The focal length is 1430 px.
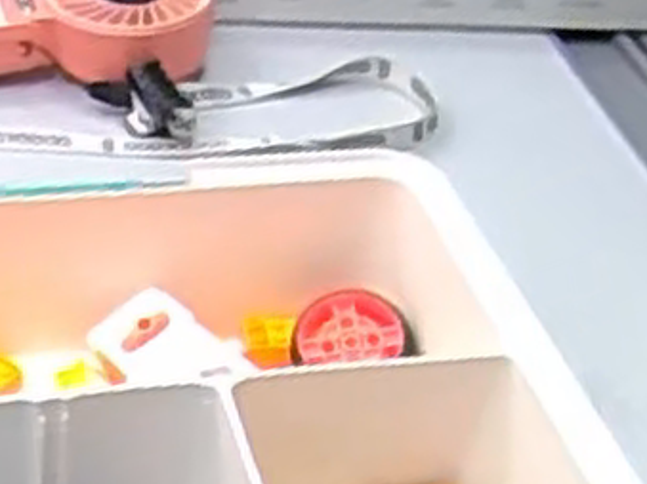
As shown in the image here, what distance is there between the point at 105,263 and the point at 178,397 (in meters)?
0.098

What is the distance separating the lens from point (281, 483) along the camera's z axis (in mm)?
446

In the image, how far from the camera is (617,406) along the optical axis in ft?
1.724

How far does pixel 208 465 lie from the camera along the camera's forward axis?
1.409 feet

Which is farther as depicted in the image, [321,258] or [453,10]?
[453,10]

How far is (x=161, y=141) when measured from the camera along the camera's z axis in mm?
638

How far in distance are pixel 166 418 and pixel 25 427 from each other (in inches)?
1.62

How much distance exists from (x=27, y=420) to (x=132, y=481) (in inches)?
1.80

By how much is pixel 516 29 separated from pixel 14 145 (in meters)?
0.280

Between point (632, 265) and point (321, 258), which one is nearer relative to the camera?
point (321, 258)

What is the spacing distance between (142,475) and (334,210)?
0.129 metres

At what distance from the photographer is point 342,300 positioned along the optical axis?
505 millimetres

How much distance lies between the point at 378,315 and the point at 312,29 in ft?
0.908

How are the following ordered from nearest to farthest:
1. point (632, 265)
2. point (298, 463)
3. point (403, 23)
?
1. point (298, 463)
2. point (632, 265)
3. point (403, 23)

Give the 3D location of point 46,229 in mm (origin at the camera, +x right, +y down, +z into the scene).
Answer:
(-94, -4, 482)

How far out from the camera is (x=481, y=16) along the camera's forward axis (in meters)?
0.755

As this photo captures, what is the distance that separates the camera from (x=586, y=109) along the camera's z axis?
28.42 inches

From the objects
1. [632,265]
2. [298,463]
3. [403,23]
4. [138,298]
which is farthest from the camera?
[403,23]

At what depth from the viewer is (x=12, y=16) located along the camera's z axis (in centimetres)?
65.1

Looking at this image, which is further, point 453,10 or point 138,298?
point 453,10

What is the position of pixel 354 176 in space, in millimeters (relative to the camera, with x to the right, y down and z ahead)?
(10, -23, 506)

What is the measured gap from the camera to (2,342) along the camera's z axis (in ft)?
1.641

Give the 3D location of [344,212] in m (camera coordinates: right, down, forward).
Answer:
(0.007, -0.010, 0.510)
